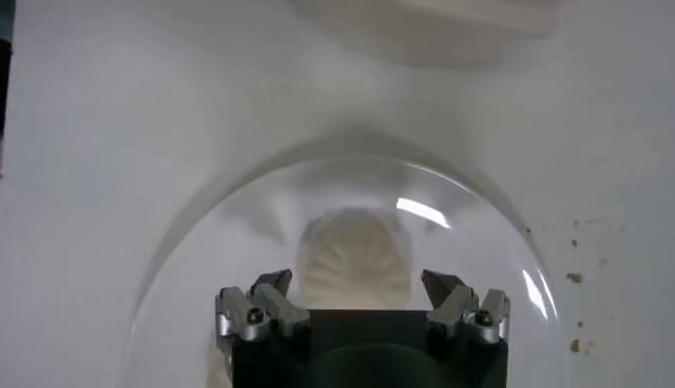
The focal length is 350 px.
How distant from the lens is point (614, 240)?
0.982 ft

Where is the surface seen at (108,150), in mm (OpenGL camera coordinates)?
(-172, 33, -253)

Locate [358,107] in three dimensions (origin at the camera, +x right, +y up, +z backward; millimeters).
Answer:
(13, 71, -279)

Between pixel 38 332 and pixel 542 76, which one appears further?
pixel 542 76

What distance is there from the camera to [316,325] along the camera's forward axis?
0.155 m

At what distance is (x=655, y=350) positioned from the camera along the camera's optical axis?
29.7cm

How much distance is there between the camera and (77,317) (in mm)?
243

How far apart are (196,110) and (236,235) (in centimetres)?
10.2

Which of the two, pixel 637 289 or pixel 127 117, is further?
pixel 637 289

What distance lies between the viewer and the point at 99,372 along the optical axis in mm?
242

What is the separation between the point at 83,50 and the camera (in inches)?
10.07

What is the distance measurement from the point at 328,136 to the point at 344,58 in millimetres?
66

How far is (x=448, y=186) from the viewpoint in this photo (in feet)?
0.866

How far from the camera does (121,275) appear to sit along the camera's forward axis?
0.248 meters

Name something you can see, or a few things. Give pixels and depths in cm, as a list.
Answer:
- baozi (353,259): 25.8 cm

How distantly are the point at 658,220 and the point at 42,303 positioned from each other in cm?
50.1

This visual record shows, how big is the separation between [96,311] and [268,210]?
0.143 m
